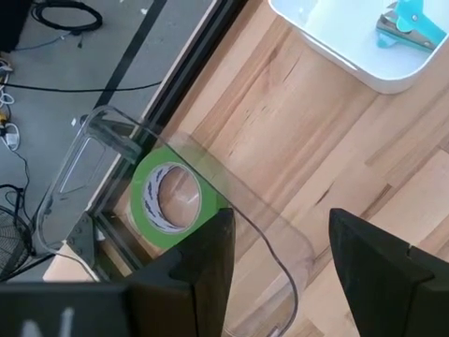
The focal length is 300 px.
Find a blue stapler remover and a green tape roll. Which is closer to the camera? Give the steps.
Blue stapler remover: at (407, 28), depth ≈ 23.5 cm
Green tape roll: at (164, 234), depth ≈ 34.5 cm
Compare the depths: 23.5 < 34.5
Closer: blue stapler remover
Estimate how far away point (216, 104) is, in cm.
35.1
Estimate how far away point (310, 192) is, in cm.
30.8
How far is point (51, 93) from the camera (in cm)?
175.2
